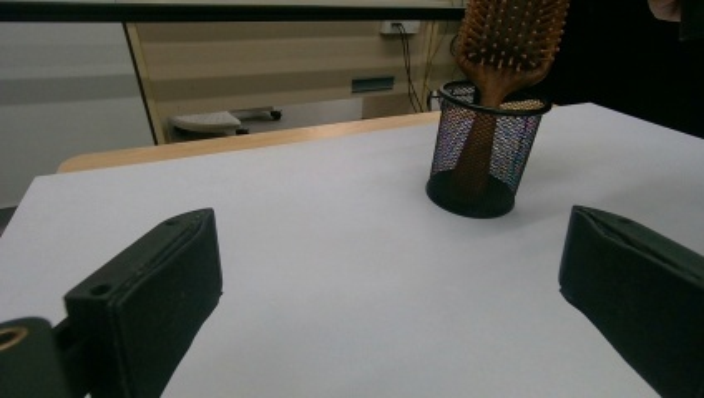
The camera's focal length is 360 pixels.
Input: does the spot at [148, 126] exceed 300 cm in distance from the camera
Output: No.
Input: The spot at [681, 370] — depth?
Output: Roughly 6.4 cm from the viewpoint.
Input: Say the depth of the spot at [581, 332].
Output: The camera is 21.3 cm from the spot at [581, 332].
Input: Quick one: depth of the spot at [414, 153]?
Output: The spot at [414, 153] sits about 42.5 cm away.
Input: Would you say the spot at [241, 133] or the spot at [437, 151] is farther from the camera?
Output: The spot at [241, 133] sits farther back.
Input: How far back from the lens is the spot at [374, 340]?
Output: 20.3 cm or so.
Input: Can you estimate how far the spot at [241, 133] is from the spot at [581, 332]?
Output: Roughly 190.1 cm.
